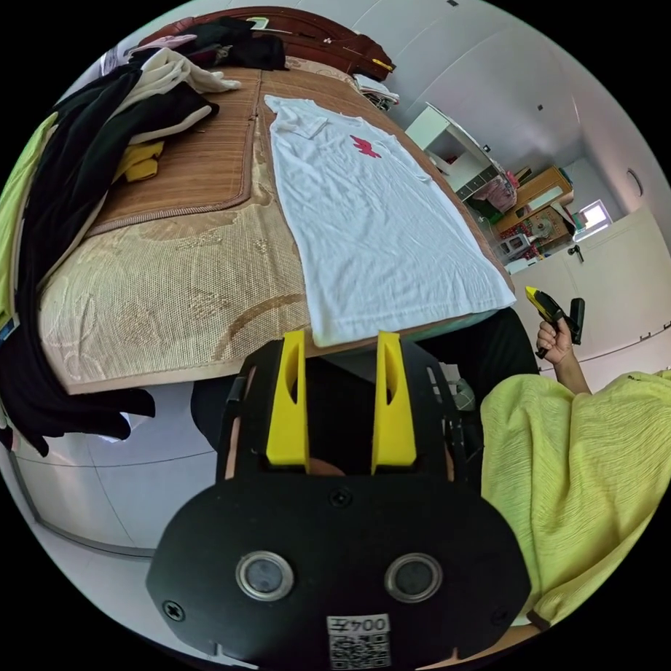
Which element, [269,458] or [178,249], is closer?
[269,458]

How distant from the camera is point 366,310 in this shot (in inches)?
10.45

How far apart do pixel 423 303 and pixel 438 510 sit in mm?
326

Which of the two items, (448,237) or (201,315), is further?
(448,237)

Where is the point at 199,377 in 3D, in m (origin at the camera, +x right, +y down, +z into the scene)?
(-0.138, 0.041, 0.179)

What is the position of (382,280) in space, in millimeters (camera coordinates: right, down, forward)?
(68, -82, 292)

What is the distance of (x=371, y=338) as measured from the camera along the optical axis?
0.265 m

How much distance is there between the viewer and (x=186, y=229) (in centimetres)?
19.4

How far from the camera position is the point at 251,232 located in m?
0.226

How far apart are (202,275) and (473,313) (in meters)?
0.523

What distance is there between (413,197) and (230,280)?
61.2 centimetres

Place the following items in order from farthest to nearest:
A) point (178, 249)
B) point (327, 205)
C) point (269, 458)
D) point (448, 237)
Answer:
point (448, 237)
point (327, 205)
point (178, 249)
point (269, 458)

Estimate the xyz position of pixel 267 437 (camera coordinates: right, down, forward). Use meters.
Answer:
(-0.024, 0.036, 0.066)

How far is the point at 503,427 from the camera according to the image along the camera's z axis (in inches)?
10.96

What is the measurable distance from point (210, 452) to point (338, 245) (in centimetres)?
96.4

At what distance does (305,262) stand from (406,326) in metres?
0.170

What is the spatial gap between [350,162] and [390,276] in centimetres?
39.7

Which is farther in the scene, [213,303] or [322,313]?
[322,313]

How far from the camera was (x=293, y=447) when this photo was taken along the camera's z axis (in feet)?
0.208

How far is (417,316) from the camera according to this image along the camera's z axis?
311 mm

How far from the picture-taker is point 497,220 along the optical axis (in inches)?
146.45

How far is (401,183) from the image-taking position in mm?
533

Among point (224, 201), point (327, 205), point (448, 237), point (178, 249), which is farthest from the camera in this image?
point (448, 237)
